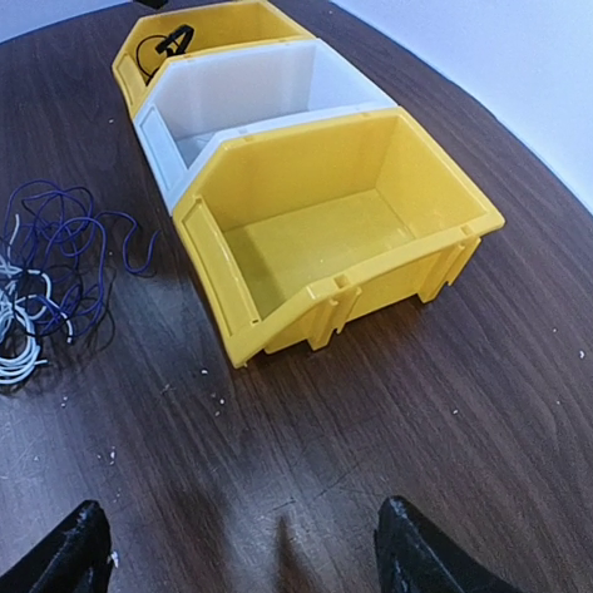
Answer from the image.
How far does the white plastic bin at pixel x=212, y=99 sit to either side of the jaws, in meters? It comes to 0.024 meters to the left.
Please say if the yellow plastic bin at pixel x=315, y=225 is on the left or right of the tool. I'm going with right.
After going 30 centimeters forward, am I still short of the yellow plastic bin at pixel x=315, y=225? No.
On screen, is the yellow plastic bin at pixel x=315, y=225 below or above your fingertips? In the photo, the yellow plastic bin at pixel x=315, y=225 is above the fingertips.
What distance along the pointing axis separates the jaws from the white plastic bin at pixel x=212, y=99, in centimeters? About 32.3 centimeters, forward only.
